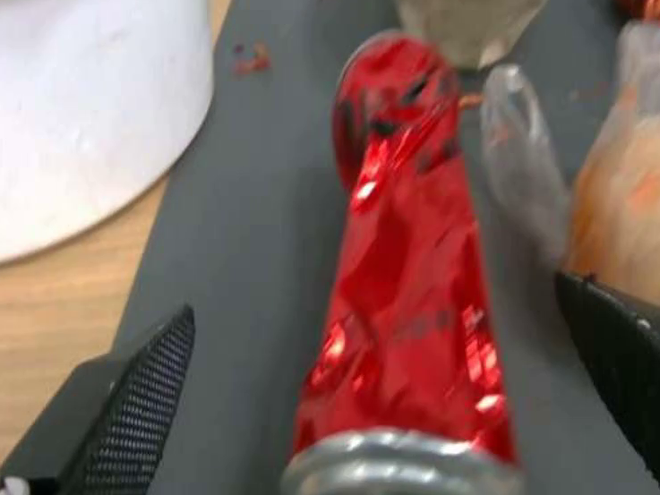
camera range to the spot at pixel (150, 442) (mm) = 93
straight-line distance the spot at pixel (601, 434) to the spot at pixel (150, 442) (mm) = 157
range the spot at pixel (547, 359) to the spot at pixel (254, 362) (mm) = 124
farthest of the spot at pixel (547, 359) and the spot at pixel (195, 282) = spot at pixel (195, 282)
